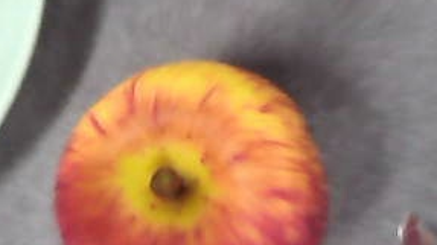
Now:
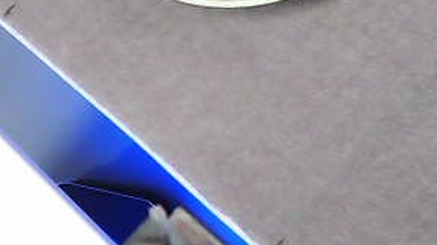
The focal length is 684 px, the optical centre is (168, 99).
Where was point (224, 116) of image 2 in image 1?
out of view
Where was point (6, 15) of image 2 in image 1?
out of view
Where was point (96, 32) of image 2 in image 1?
out of view
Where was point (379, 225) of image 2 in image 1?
out of view
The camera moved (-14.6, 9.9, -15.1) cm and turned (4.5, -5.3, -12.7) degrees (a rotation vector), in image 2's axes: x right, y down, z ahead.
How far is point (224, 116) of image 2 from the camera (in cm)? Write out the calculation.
In image 1: out of view, so can't triangulate
Depth by eye ~ 38.4 cm
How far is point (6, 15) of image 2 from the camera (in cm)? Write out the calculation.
In image 1: out of view, so can't triangulate
Depth by eye ~ 43.3 cm
